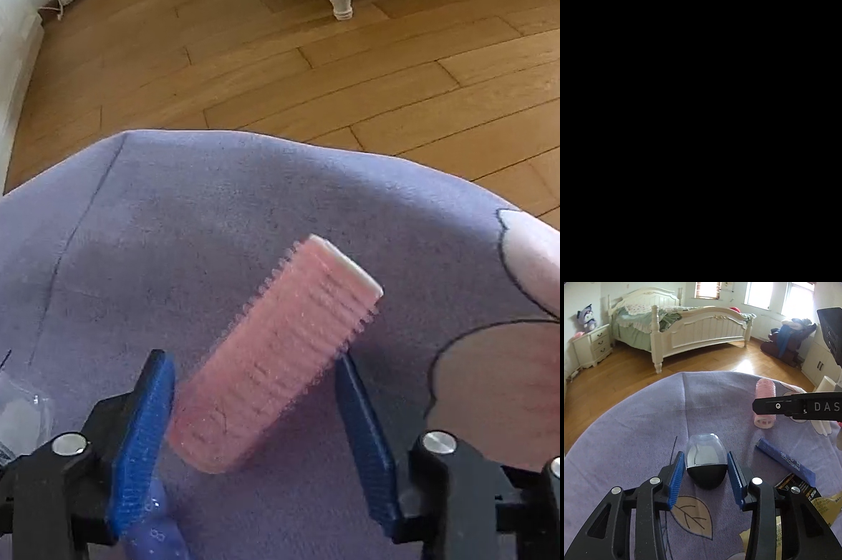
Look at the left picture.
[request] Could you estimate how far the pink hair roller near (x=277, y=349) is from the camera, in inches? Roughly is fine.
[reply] About 5 in.
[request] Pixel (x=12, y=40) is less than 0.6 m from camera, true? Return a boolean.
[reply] false
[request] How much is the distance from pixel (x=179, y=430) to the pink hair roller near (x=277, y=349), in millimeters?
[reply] About 38 mm, straight-line.
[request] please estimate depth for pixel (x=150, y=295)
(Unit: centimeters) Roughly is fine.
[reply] The depth is 16 cm.
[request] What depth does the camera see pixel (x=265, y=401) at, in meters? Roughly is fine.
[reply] Somewhere near 0.12 m.
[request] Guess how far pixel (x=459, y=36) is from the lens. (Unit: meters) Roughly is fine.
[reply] 0.97 m, roughly.
